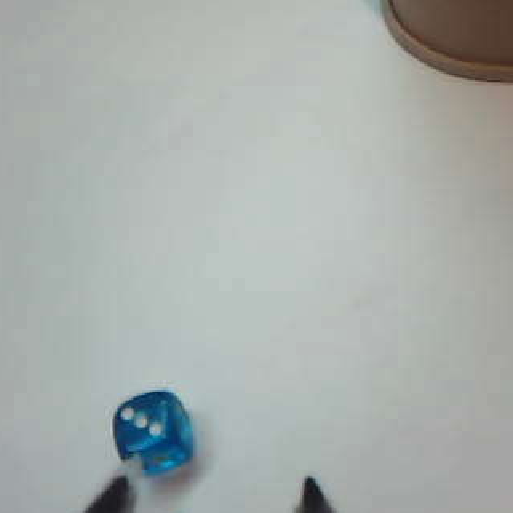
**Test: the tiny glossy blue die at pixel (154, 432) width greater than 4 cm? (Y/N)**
N

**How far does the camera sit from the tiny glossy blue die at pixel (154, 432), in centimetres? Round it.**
13 cm

